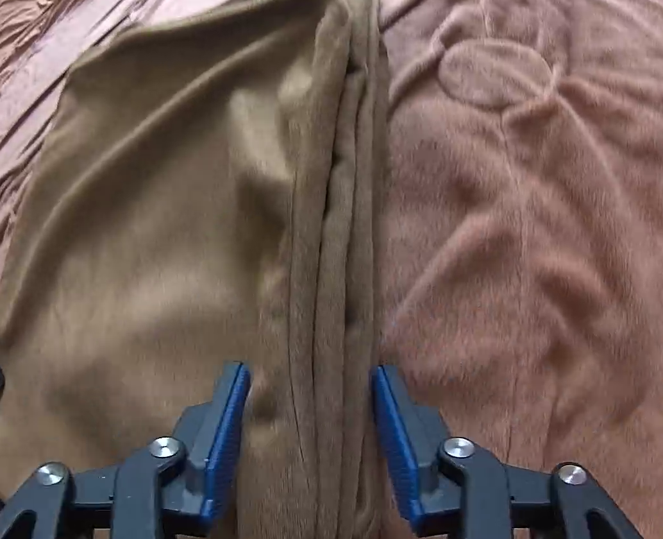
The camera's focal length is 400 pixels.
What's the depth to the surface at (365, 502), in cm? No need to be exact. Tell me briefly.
Looks like 10 centimeters.
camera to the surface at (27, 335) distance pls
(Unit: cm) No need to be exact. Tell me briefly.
Estimated at 18 centimeters.
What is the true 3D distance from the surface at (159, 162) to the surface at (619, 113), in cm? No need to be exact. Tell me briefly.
About 20 centimeters apart.
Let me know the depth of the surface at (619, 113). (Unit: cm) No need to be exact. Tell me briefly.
Roughly 12 centimeters.
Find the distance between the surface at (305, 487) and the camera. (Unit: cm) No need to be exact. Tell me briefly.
Its depth is about 10 centimeters.
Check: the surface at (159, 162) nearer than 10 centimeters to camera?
No
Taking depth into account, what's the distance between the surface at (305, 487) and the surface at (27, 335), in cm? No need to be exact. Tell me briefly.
roughly 18 centimeters
